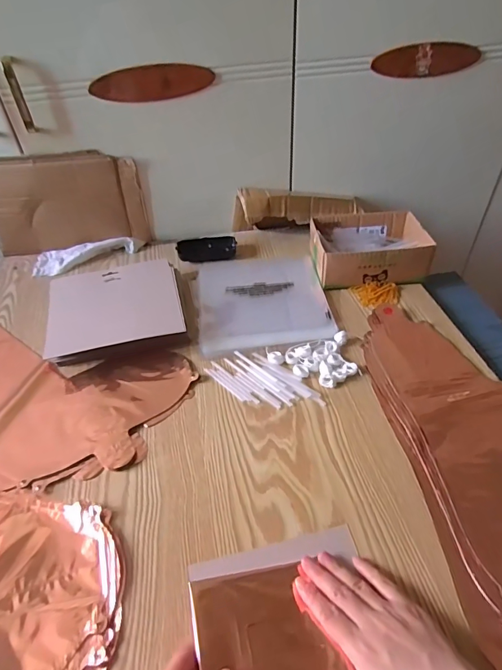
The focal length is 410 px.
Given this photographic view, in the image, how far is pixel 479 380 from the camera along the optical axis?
55.4 centimetres

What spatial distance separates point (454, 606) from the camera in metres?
0.372

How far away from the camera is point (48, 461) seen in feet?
1.609

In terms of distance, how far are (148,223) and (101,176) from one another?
12.4 cm

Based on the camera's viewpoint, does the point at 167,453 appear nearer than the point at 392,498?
No

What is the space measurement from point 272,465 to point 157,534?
0.143 metres

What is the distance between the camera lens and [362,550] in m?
0.409

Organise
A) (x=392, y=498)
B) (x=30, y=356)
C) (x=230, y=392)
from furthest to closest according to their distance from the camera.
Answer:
(x=30, y=356) → (x=230, y=392) → (x=392, y=498)

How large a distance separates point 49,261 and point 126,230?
15.7cm

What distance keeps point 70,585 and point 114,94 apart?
68.2 centimetres

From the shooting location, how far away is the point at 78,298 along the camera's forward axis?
0.656 m

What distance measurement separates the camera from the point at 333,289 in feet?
2.317

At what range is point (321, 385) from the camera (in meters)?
0.556

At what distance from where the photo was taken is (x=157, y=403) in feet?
1.789

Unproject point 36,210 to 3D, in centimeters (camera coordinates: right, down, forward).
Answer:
(-39.6, -22.9, 76.4)

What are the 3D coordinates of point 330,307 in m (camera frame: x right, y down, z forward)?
(0.129, -0.045, 0.671)

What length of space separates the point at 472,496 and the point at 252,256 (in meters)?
0.528

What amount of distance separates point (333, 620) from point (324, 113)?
2.525 feet

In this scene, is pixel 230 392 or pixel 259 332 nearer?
pixel 230 392

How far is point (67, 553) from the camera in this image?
411 millimetres

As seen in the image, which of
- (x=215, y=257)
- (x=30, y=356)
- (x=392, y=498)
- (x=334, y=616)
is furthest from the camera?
(x=215, y=257)

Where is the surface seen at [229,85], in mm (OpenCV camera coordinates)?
(-48, -561, 932)

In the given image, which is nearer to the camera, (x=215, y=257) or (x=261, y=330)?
(x=261, y=330)
